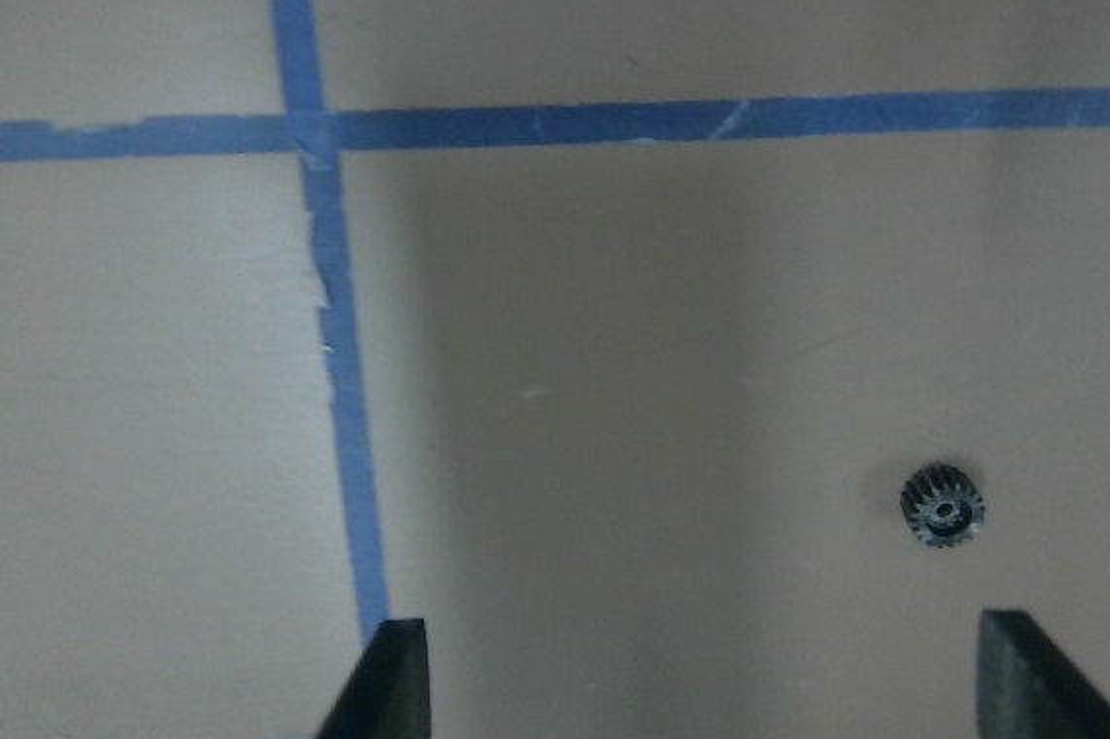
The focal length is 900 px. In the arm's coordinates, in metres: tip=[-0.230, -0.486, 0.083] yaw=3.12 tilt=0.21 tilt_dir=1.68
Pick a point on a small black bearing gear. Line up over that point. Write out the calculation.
Small black bearing gear: pixel (943, 506)
Where the gripper would land: (663, 405)
Error right in the image: about 0.082 m
Error up in the image: about -0.033 m
Image right, in the arm's axes = (cos(yaw), sin(yaw)) = (cos(3.12), sin(3.12)) = (-1.000, 0.022)
Image up, in the arm's axes = (-sin(yaw), cos(yaw)) = (-0.022, -1.000)
Move = error right * image right + error up * image up = 0.082 * (-1.000, 0.022) + (-0.033) * (-0.022, -1.000) = (-0.081, 0.035) m
New position = tip + move = (-0.230, -0.486) + (-0.081, 0.035) = (-0.311, -0.451) m
Distance to move = sqrt((-0.081)^2 + 0.035^2) = 0.088 m
Lined up before the move (within 0.02 m)? 0.088 >= 0.02, so no
